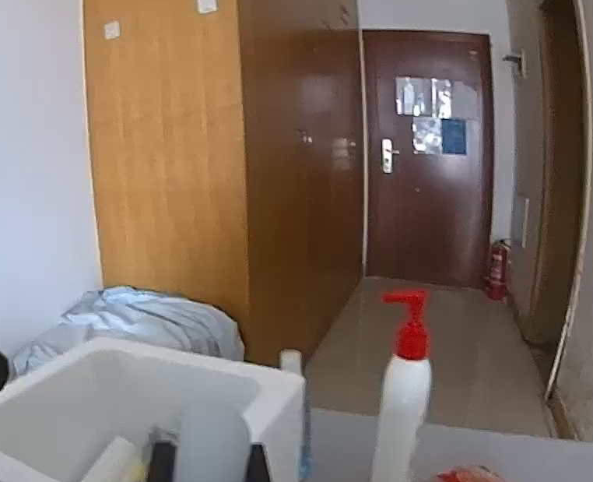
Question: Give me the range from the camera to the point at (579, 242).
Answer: About 6.0 ft

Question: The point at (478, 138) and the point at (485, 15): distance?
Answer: About 3.4 ft

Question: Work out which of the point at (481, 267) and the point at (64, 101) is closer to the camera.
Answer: The point at (64, 101)

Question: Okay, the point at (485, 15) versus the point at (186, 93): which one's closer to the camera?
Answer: The point at (186, 93)

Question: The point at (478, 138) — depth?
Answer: About 11.7 ft

